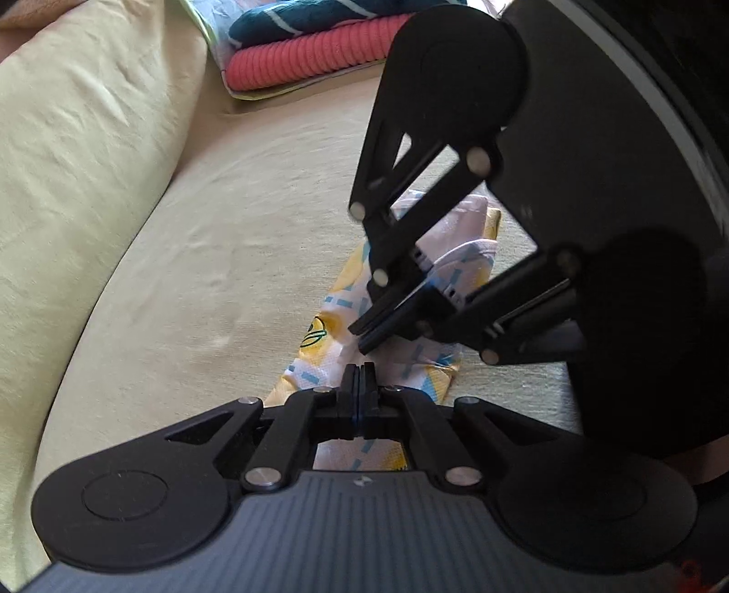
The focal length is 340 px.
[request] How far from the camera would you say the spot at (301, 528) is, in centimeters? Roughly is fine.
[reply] 5 cm
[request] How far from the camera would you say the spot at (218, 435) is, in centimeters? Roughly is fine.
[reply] 8 cm
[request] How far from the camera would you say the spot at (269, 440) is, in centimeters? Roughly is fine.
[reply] 8 cm
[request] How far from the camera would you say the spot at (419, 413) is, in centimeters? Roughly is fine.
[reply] 10 cm
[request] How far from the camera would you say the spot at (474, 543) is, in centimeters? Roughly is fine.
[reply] 4 cm
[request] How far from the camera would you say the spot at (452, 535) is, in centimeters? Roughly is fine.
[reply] 5 cm
